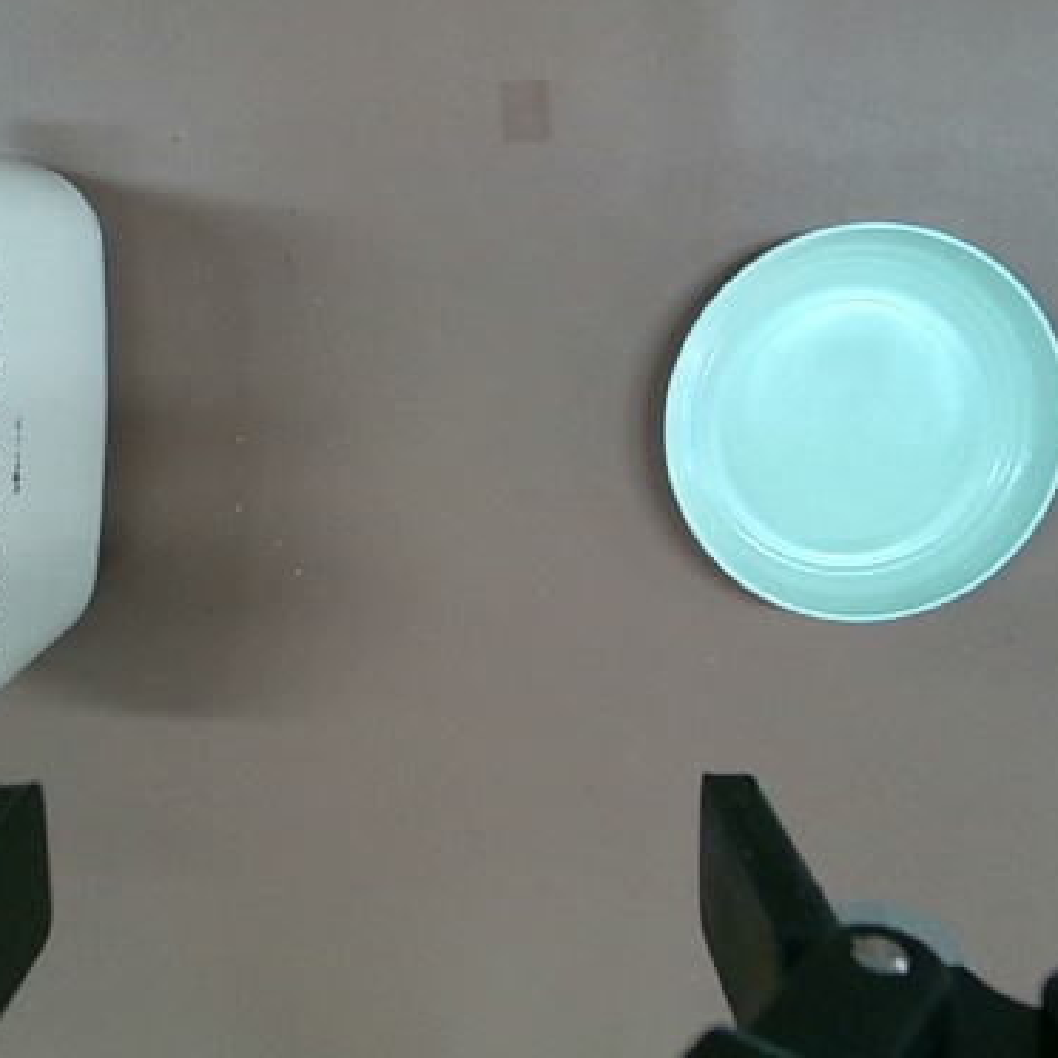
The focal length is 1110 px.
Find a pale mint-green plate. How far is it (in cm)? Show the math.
Pixel: (868, 430)
Edge pixels: (868, 223), (868, 618)
Span in the image = 618 - 223 = 395 px
Actual span: about 19.8 cm
Distance = focal length * actual span / span in the image = 1110 * 19.8 / 395 = 55.6 cm
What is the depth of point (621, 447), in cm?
56.8
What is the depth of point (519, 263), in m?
0.558
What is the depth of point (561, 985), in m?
0.605
